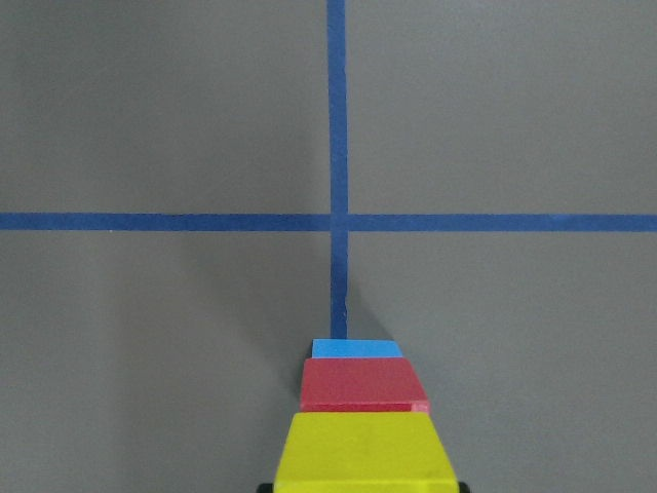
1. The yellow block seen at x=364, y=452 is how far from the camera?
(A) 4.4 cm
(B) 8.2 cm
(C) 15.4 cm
C
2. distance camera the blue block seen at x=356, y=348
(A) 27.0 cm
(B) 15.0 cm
A
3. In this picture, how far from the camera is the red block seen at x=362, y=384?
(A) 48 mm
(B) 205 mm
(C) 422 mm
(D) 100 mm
B
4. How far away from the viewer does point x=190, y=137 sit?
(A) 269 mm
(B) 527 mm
A
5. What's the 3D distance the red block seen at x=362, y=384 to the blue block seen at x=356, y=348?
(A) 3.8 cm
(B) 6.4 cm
B
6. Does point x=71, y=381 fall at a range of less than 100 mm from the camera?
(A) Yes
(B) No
B
